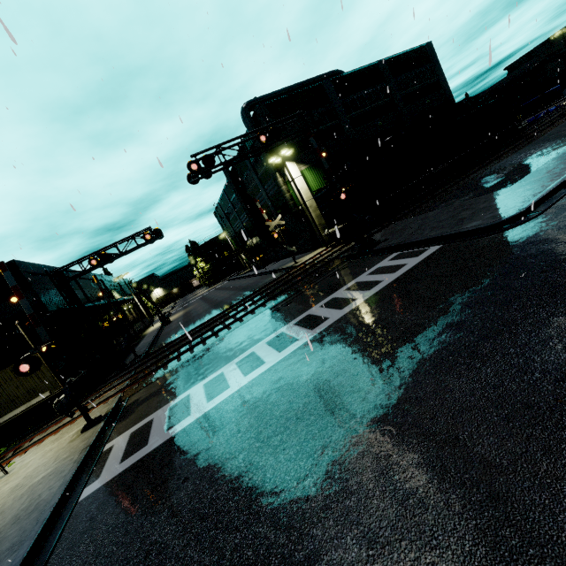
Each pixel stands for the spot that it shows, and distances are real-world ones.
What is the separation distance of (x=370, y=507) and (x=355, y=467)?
627mm

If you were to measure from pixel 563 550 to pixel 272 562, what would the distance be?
3012mm

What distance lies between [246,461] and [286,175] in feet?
91.3

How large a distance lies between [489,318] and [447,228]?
26.4 ft

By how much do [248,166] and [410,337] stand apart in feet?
110

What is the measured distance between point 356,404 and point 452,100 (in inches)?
1709

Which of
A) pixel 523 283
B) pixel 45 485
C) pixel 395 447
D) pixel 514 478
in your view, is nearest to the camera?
pixel 514 478

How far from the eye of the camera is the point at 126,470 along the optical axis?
297 inches

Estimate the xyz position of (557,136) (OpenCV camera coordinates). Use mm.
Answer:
(21726, -11580, 22391)

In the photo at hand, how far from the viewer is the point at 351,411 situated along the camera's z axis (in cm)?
530

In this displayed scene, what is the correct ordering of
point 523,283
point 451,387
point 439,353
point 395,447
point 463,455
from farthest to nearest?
1. point 523,283
2. point 439,353
3. point 451,387
4. point 395,447
5. point 463,455

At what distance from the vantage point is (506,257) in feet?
25.7

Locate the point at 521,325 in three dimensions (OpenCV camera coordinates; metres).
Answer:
(4.33, 0.78, 5.14)

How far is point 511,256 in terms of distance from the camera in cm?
772

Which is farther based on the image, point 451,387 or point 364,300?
point 364,300

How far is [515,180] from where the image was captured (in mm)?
16391

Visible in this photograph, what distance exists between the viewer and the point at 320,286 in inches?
620

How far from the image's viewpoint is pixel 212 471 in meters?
5.72

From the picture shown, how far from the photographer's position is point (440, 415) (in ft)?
14.0

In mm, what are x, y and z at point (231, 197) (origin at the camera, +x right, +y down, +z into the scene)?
(-8872, -14635, 48531)

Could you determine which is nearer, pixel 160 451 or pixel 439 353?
pixel 439 353

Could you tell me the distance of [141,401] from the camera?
12648mm

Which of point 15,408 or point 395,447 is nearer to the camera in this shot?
point 395,447
